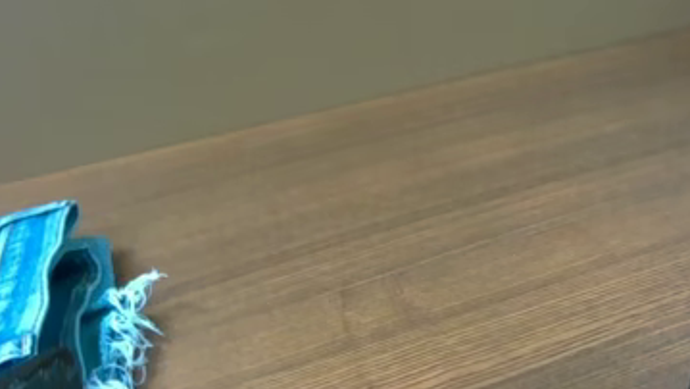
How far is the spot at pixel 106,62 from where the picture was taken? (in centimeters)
Roughly 56.3 centimeters.
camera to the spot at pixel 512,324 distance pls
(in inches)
It's roughly 13.6 inches from the lens.
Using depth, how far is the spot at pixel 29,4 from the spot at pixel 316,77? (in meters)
I'd say 0.253 meters.
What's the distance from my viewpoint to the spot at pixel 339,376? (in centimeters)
33.4 centimeters or so.
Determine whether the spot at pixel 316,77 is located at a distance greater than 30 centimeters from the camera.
Yes
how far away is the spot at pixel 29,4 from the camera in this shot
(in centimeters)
The camera is 52.4 centimeters from the spot at pixel 29,4.
